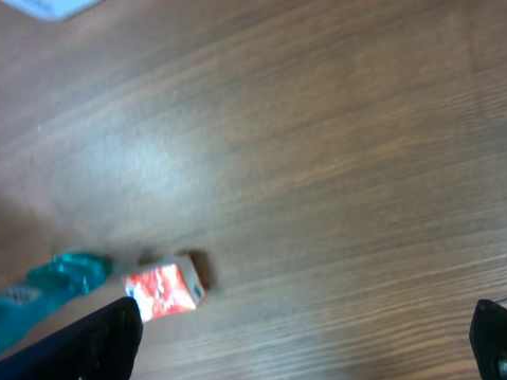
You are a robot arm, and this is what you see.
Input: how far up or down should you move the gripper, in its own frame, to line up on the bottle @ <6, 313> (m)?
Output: Move 0.148 m down.
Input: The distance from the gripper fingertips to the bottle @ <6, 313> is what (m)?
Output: Around 0.334 m to the bottle @ <6, 313>.
